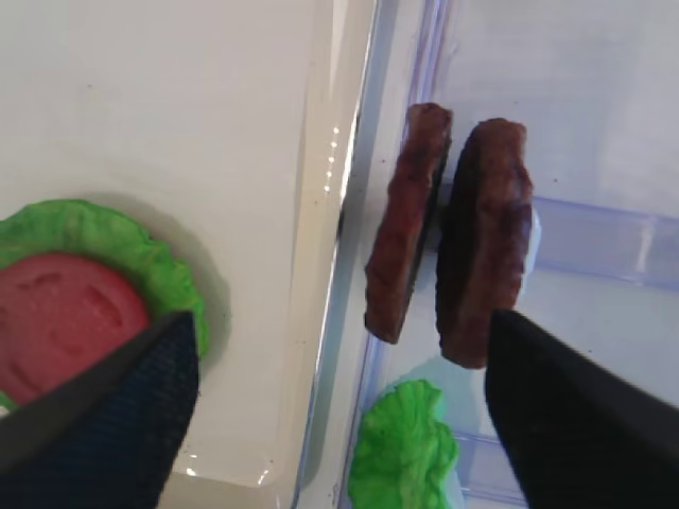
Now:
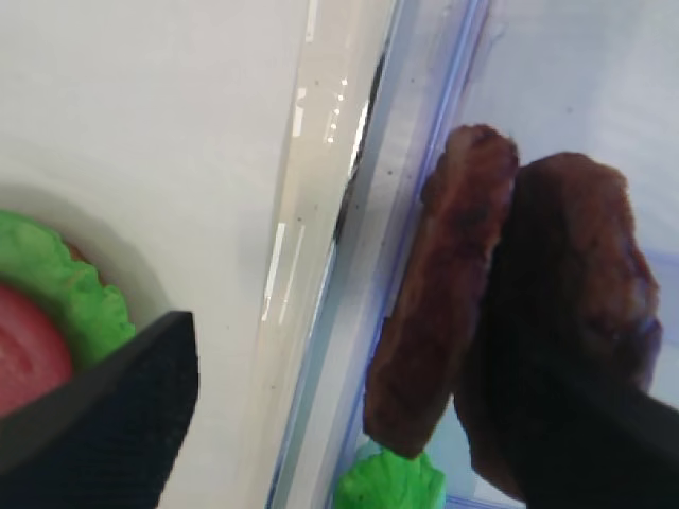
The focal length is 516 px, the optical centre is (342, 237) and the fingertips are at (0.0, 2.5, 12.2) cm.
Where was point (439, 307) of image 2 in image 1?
[399, 211]
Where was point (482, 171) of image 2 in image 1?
[425, 127]
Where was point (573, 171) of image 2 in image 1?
[490, 126]
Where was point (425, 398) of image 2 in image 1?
[394, 271]
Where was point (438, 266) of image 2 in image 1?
[397, 186]
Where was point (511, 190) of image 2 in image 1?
[443, 138]
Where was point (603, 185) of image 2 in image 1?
[505, 130]
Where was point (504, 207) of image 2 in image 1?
[438, 147]
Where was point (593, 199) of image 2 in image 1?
[497, 138]
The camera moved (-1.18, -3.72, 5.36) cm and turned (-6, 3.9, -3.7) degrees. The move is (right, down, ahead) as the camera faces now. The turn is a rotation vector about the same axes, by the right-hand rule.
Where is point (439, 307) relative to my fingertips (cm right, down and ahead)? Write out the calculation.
Match in image 1: (399, 211)
Lens distortion: small
Without the rotation = (399, 211) rotated by (6, -3.9, 3.7) degrees = (367, 159)
Parallax in y = 159 - 307 = -148 px
Pixels from centre = 159 - 237 = -78 px
Depth = (focal length * move down - pixels from centre * move ahead) / parallax = (516 * (-3.72) - (-78) * 5.36) / (-148) = (-1919.52 - (-418.08)) / (-148) = -1501.44 / (-148) = 10.1 cm
Right of the camera = (x - centre x) * depth / focal length = (439 - 342) * 10.1 / 516 = 1.9 cm
Down from the camera = (y - centre y) * depth / focal length = (307 - 237) * 10.1 / 516 = 1.4 cm
Offset = (right, down, depth) - fingertips = (1.9, 1.4, 10.1) - (0.0, 2.5, 12.2) = (1.9, -1.1, -2.1) cm
Would the fingertips close on that exact spot? no
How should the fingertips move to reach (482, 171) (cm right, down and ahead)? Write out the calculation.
Match in image 1: (425, 127)
Lens distortion: small
Without the rotation = (425, 127) rotated by (6, -3.9, 3.7) degrees = (400, 75)
Parallax in y = 75 - 171 = -96 px
Pixels from centre = 75 - 237 = -162 px
Depth = (focal length * move down - pixels from centre * move ahead) / parallax = (516 * (-3.72) - (-162) * 5.36) / (-96) = (-1919.52 - (-868.32)) / (-96) = -1051.2 / (-96) = 11.0 cm
Right of the camera = (x - centre x) * depth / focal length = (482 - 342) * 11.0 / 516 = 3.0 cm
Down from the camera = (y - centre y) * depth / focal length = (171 - 237) * 11.0 / 516 = -1.4 cm
Offset = (right, down, depth) - fingertips = (3.0, -1.4, 11.0) - (0.0, 2.5, 12.2) = (3.0, -3.9, -1.2) cm
Would the fingertips close on that exact spot? no
